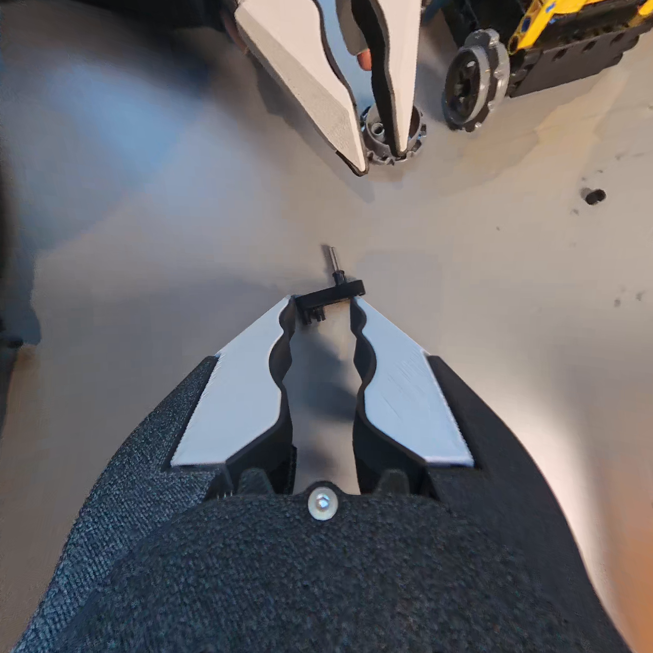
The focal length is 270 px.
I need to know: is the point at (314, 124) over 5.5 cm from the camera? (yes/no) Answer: yes
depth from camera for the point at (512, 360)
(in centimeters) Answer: approx. 14.8 cm
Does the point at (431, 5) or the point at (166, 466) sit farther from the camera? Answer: the point at (431, 5)
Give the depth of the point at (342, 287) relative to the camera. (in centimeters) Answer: approx. 15.1 cm
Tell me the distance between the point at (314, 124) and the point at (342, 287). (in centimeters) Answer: approx. 7.4 cm
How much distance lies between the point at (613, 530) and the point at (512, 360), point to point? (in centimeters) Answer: approx. 9.5 cm
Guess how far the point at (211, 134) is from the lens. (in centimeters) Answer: approx. 17.3 cm
